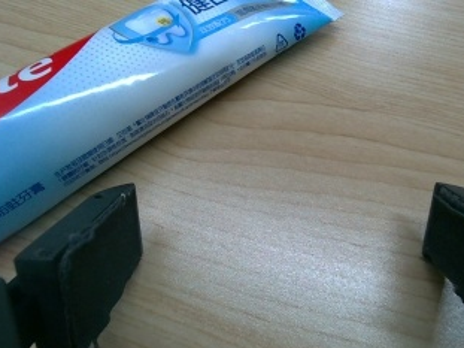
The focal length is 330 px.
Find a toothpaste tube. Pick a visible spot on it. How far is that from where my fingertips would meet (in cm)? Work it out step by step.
Where the fingertips would meet: at (278, 197), depth ≈ 11.2 cm
Toothpaste tube: at (45, 127), depth ≈ 9.0 cm
Ahead = object depth - fingertip depth = 9.0 - 11.2 = -2.2 cm
Right of the fingertips ≈ -6.7 cm
Down from the fingertips ≈ -2.1 cm
Straight-line distance = sqrt(ahead^2 + right^2 + down^2) = sqrt((-2.2)^2 + (-6.7)^2 + (-2.1)^2) = 7.4 cm
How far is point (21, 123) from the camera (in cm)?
8.8
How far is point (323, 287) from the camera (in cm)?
9.7
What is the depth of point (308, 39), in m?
0.145
